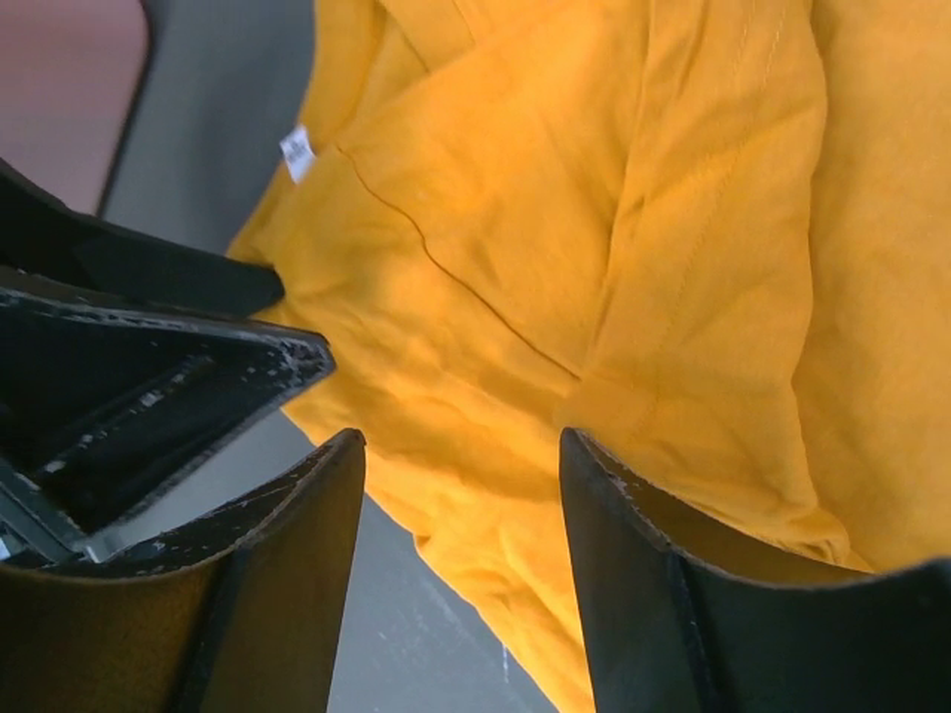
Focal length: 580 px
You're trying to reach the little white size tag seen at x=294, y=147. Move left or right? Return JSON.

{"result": "left"}

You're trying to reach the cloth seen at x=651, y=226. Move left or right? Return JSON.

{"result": "right"}

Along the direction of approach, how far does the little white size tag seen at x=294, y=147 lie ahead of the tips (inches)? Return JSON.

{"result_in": 4.6}

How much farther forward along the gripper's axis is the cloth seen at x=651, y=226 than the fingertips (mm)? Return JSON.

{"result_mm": 47}

